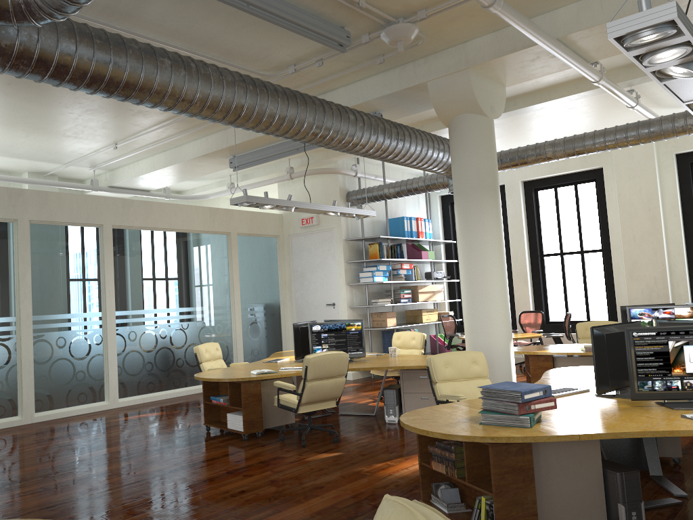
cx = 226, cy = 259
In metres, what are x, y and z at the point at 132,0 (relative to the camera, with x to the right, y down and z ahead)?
(-0.87, -2.40, 5.54)

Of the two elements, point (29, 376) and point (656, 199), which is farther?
point (656, 199)

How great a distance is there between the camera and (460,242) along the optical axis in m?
7.19

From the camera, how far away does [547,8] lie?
20.1 ft

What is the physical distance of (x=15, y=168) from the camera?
38.3 feet

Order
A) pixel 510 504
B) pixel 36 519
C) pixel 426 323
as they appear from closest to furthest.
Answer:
pixel 36 519 < pixel 510 504 < pixel 426 323

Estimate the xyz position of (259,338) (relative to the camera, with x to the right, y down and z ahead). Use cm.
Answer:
(68, 163, 1241)

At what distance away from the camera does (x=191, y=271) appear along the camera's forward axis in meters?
11.3

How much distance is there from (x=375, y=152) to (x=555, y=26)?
222 cm

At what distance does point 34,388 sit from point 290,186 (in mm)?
6820

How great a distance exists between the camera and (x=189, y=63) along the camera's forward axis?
5.18 metres

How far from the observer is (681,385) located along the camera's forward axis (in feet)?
13.5

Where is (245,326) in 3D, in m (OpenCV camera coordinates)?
(0.38, 1.35, 12.15)

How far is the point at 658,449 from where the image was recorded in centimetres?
512

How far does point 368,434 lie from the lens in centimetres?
703

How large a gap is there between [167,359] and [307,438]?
168 inches

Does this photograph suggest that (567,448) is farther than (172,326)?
No

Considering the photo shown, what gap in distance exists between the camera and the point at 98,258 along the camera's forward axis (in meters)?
9.96

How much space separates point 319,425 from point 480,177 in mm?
3452

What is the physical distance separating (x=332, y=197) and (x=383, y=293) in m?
2.40

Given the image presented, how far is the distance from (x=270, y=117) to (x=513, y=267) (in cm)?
941

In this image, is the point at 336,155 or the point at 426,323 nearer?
the point at 336,155

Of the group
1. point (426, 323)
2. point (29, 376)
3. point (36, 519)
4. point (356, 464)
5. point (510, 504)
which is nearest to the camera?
point (36, 519)
